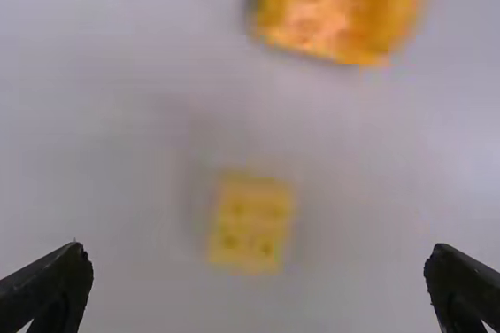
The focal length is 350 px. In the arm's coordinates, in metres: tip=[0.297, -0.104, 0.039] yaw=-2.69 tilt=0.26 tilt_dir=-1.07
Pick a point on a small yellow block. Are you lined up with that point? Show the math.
Small yellow block: at (252, 224)
Where the gripper would land: (256, 191)
Gap right in the image: about -0.002 m
Gap up in the image: about -0.016 m
Image right, in the arm's axes = (cos(yaw), sin(yaw)) = (cos(-2.69), sin(-2.69)) = (-0.900, -0.436)
Image up, in the arm's axes = (-sin(yaw), cos(yaw)) = (0.436, -0.900)
Move = gap right * image right + gap up * image up = -0.002 * (-0.900, -0.436) + (-0.016) * (0.436, -0.900) = (-0.005, 0.015) m
Goal = tip + move = (0.297, -0.104) + (-0.005, 0.015) = (0.292, -0.089) m
Length of the move = sqrt((-0.005)^2 + 0.015^2) = 0.016 m
Lined up (within 0.02 m)? 0.016 < 0.02, so yes
